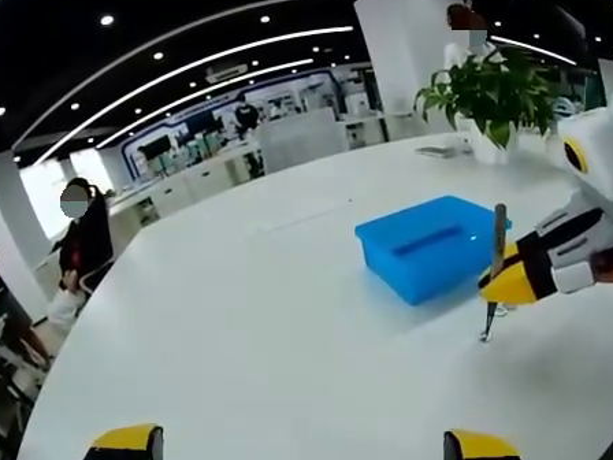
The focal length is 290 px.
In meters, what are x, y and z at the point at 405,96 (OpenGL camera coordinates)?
(1.127, 1.618, -3.008)

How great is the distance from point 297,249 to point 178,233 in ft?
1.553

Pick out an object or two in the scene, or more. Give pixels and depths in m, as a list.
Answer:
- potted plant [496, 86]: 0.509 m

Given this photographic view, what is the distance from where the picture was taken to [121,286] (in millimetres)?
573

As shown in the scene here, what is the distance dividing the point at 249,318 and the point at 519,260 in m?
0.298

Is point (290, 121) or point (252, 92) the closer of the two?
point (290, 121)

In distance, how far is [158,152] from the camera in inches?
189.88

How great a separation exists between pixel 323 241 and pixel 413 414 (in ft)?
1.059

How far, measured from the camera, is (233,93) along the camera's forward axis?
5.030 m

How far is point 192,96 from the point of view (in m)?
4.917

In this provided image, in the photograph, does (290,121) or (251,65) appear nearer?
(290,121)

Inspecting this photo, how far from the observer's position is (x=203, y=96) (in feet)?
16.277

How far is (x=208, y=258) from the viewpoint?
0.547 meters

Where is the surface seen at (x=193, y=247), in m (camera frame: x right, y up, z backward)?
(-0.261, -0.032, -0.634)

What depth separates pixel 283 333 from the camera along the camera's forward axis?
0.298 meters

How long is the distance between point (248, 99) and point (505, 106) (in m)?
5.277

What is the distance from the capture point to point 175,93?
4851 mm
